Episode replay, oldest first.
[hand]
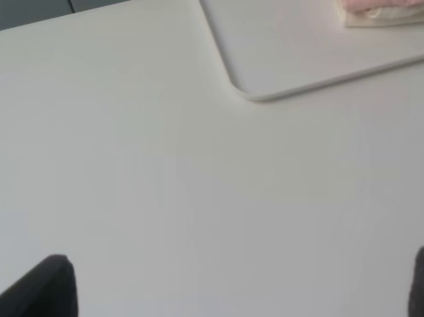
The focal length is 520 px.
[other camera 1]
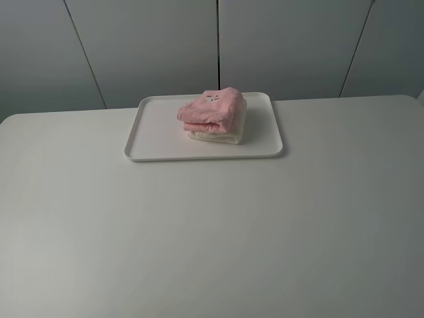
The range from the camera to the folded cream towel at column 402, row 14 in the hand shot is 557 mm.
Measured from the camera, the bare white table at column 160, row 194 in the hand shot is 494 mm away.
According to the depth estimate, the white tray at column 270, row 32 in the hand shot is 609 mm from the camera.
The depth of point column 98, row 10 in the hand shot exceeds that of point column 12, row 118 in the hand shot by 101 mm.
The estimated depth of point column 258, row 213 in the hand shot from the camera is 471 mm.
